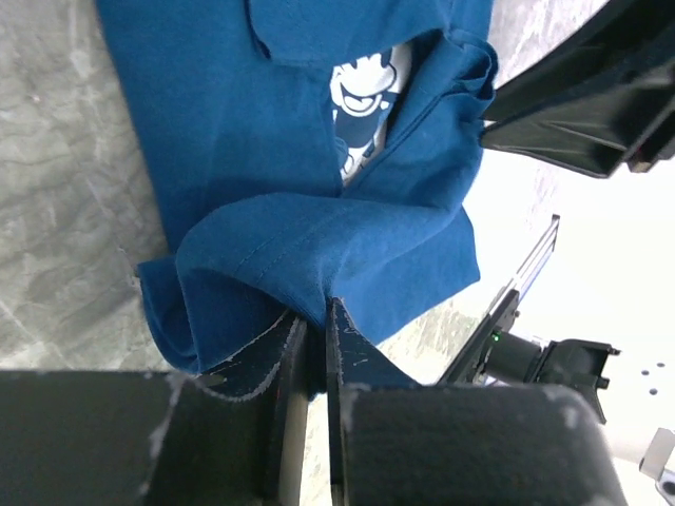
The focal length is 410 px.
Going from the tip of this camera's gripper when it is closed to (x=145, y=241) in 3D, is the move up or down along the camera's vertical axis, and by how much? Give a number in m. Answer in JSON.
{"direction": "up", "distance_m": 0.023}

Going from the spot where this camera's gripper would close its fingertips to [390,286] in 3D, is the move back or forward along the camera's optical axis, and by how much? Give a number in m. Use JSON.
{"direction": "forward", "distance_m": 0.120}

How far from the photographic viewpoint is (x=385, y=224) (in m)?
0.177

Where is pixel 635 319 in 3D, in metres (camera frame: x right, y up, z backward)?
(0.521, -0.112, -0.711)

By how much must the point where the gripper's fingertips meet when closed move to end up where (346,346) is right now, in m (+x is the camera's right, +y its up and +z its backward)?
(0.008, -0.003, 0.053)

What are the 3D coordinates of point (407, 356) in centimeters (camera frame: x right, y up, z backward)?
(6.5, -9.1, -37.3)

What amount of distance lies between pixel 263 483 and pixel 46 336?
0.368 feet

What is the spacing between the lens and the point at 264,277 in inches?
5.31

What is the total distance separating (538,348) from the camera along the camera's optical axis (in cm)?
51.0

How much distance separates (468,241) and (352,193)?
14.1cm

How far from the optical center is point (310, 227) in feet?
0.504

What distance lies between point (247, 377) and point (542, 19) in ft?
1.442

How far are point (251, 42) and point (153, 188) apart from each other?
0.063 meters

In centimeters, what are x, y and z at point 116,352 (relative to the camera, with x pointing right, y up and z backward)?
(-8.3, -3.7, -15.5)

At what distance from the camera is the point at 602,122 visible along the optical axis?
0.228 meters

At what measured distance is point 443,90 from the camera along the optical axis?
236 mm

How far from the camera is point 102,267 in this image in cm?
14.2

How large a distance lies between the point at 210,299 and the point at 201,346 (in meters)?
0.017

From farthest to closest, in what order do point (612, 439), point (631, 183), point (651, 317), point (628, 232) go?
1. point (612, 439)
2. point (651, 317)
3. point (628, 232)
4. point (631, 183)

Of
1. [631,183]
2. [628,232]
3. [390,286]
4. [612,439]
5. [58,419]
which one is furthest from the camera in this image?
[612,439]

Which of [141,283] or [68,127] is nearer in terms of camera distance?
[68,127]

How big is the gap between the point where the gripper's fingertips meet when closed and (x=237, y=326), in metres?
0.030

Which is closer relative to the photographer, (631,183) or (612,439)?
(631,183)

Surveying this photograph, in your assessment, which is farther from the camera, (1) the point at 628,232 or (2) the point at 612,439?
(2) the point at 612,439

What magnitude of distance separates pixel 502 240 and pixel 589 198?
0.873ft

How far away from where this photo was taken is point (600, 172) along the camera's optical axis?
243 mm

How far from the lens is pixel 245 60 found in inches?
5.82
